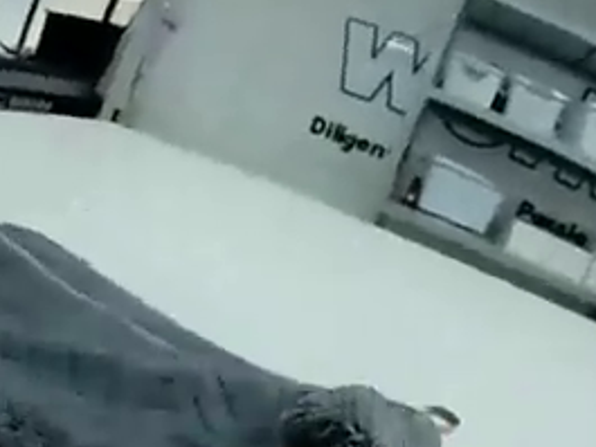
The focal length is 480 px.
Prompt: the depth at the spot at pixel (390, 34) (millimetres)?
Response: 2602 millimetres

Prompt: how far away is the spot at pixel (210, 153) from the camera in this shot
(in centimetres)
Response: 287.8 centimetres

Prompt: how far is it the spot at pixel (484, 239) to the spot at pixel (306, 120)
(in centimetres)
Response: 123.9 centimetres

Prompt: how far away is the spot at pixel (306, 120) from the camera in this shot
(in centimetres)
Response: 276.2 centimetres

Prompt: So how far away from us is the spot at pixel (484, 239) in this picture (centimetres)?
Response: 215.6 centimetres

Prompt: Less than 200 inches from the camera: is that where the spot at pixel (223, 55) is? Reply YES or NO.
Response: YES

